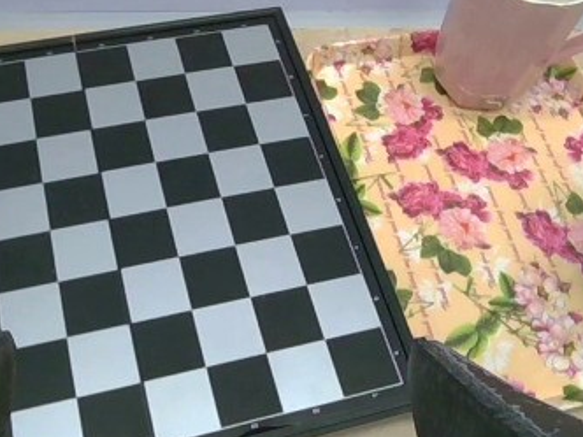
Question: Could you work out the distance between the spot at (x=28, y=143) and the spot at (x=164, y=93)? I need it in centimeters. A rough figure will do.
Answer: Best guess: 10 cm.

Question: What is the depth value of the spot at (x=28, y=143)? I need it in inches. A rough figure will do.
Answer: Roughly 17 in from the viewpoint.

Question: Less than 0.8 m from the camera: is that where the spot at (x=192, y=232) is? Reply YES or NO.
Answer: YES

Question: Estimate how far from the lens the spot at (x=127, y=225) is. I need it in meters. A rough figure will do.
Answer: That's 0.42 m.

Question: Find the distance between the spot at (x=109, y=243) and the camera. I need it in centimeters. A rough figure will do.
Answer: Maybe 41 cm.

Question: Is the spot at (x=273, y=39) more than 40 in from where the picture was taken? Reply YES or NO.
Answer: NO

